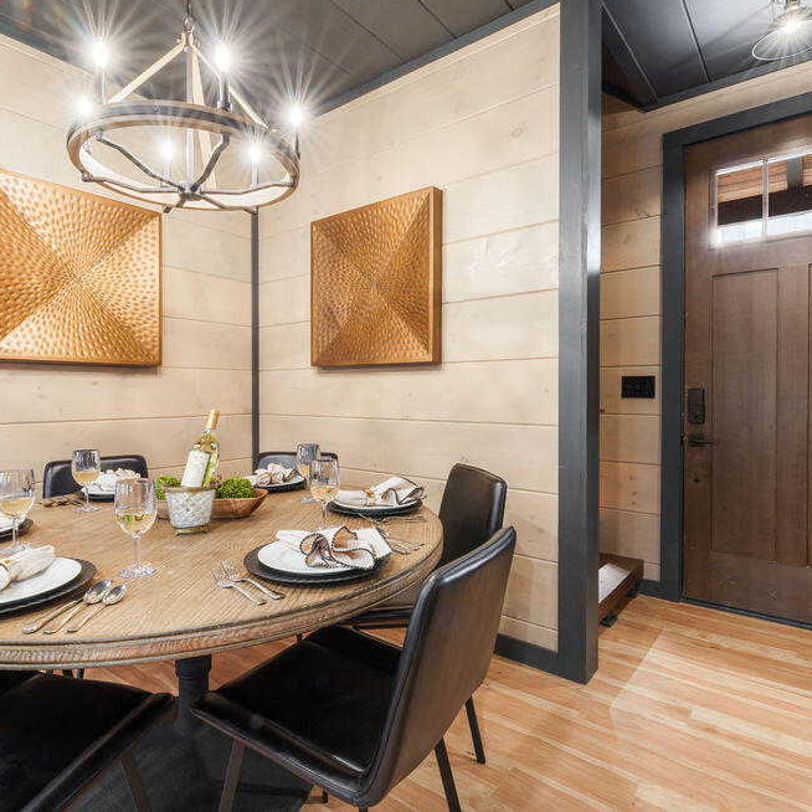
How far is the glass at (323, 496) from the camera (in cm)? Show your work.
Opposite edges: (323, 456), (326, 529)
Physical size ≈ 19.7 cm
Apparent size = √((326 − 323)² + (529 − 456)²) = 73 px
Focal length ≈ 490 px
Distance = focal length × physical size / apparent size = 490 × 19.7 / 73 = 132.2 cm
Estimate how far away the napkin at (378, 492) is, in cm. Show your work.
Opposite edges: (335, 495), (423, 494)
Physical size ≈ 29.7 cm
Apparent size = √((423 − 335)² + (495 − 494)²) = 88 px
Distance = focal length × physical size / apparent size = 490 × 29.7 / 88 = 165.4 cm
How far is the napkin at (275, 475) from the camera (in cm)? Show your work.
Opposite edges: (249, 479), (299, 474)
Physical size ≈ 19.9 cm
Apparent size = √((299 − 249)² + (479 − 474)²) = 50 px
Distance = focal length × physical size / apparent size = 490 × 19.9 / 50 = 195.0 cm
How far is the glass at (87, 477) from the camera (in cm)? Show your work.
Opposite edges: (85, 449), (85, 512)
Physical size ≈ 19.9 cm
Apparent size = 512 − 449 = 63 px
Distance = focal length × physical size / apparent size = 490 × 19.9 / 63 = 154.8 cm
